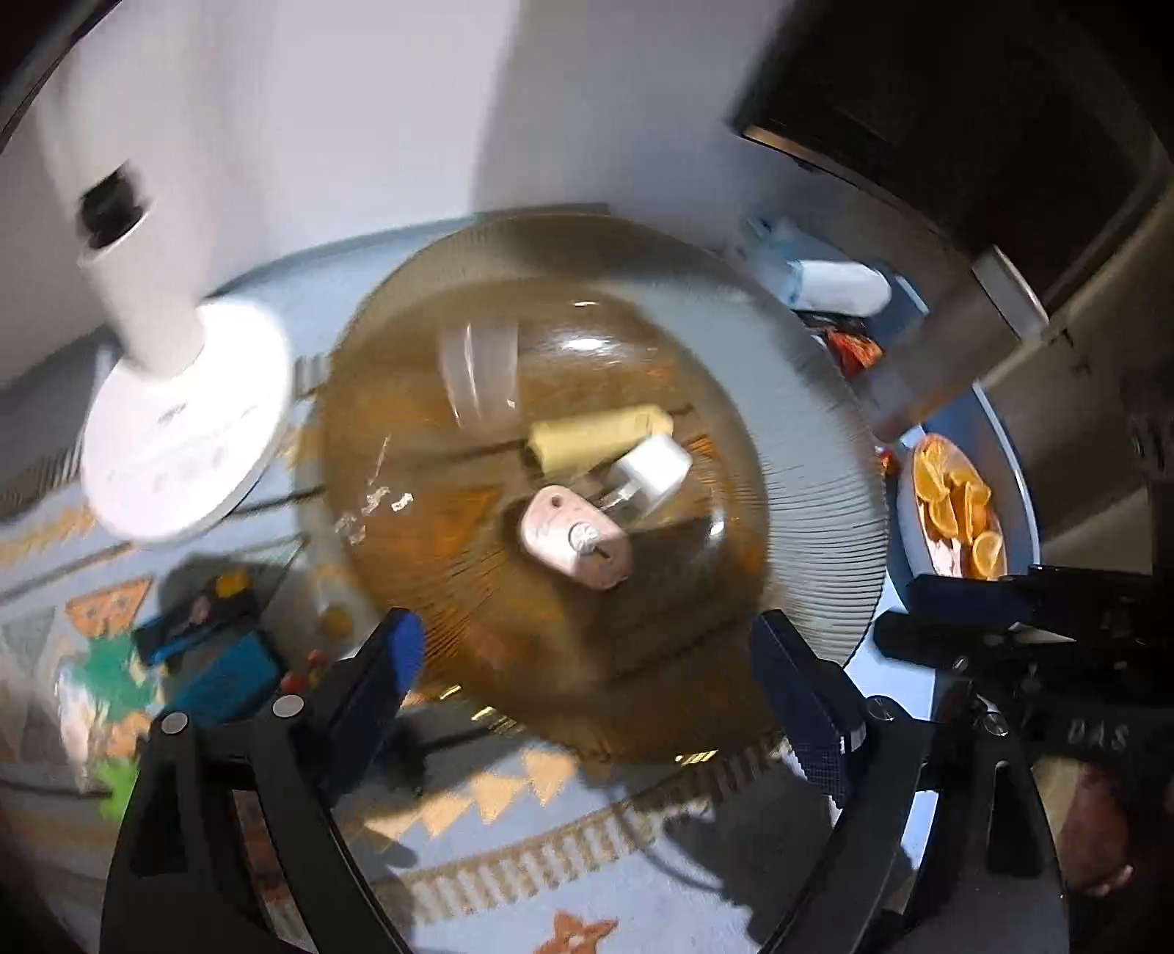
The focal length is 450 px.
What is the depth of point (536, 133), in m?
0.221
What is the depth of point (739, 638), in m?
0.217
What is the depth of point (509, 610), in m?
0.202
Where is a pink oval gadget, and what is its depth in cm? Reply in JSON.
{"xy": [564, 531], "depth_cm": 20.7}
